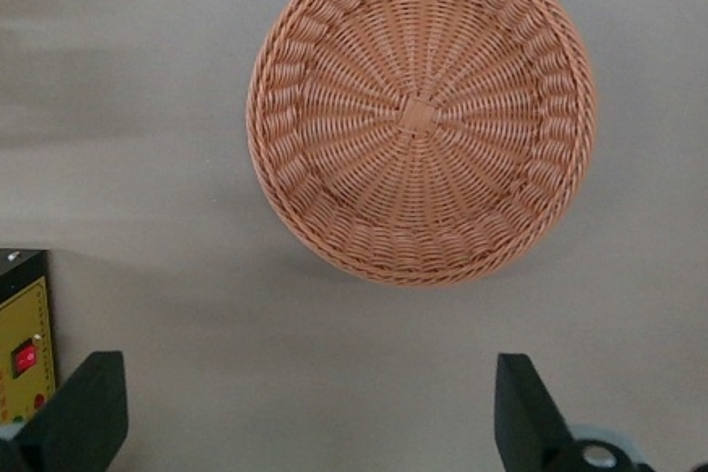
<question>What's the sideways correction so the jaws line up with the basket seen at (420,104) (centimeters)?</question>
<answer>Around 6.7 centimeters to the right.</answer>
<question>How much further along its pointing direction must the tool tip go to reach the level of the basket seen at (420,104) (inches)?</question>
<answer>It's 16.3 inches.</answer>
